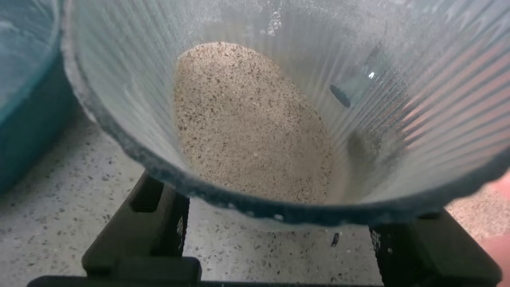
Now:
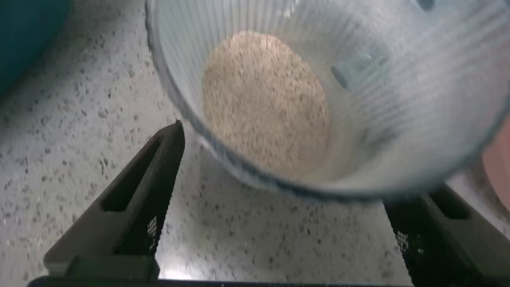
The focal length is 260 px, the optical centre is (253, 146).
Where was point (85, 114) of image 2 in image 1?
[91, 178]
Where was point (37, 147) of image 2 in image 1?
[53, 208]
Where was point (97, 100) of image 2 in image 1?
[101, 166]
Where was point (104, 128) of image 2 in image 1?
[107, 189]
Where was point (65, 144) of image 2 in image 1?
[76, 204]
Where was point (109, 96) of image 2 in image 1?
[110, 162]
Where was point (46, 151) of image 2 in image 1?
[61, 210]
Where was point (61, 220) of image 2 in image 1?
[74, 266]
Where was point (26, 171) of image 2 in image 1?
[45, 228]
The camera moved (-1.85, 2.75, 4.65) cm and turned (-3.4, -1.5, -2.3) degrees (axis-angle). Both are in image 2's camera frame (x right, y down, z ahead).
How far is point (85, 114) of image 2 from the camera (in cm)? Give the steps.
In image 1: (91, 178)
Lens distortion: small
Without the rotation = (91, 178) rotated by (3.4, 1.5, 2.3) degrees = (100, 156)
Shift in y = 156 - 114 = 42 px
Pixels from centre = 156 - 146 = 10 px
Depth = (focal length · move down - pixels from centre · move ahead) / shift = (260 · 2.75 - 10 · 4.65) / 42 = (715 - 46.5) / 42 = 668.5 / 42 = 15.9 cm
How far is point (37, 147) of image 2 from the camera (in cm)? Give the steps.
In image 1: (53, 208)
Lens distortion: small
Without the rotation = (53, 208) rotated by (3.4, 1.5, 2.3) degrees = (64, 183)
Shift in y = 183 - 147 = 36 px
Pixels from centre = 183 - 146 = 37 px
Depth = (focal length · move down - pixels from centre · move ahead) / shift = (260 · 2.75 - 37 · 4.65) / 36 = (715 - 172.05) / 36 = 542.95 / 36 = 15.1 cm
